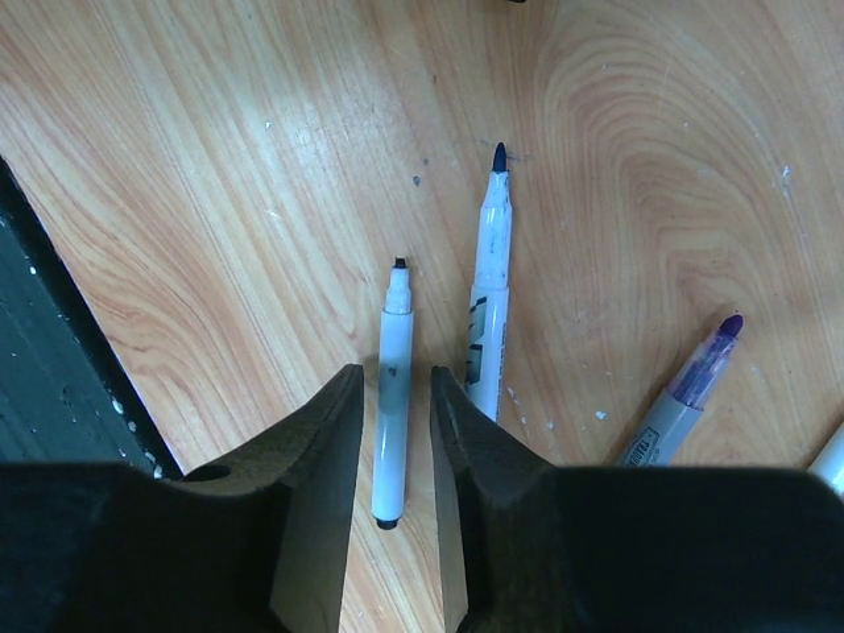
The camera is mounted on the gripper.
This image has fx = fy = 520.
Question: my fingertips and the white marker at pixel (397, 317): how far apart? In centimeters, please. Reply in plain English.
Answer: Measured at the fingertips, my distance to the white marker at pixel (397, 317) is 1.9cm.

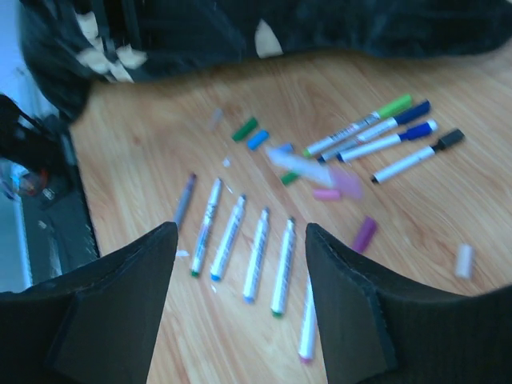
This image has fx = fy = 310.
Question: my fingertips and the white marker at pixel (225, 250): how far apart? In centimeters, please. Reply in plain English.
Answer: Measured at the fingertips, my distance to the white marker at pixel (225, 250) is 23.4cm.

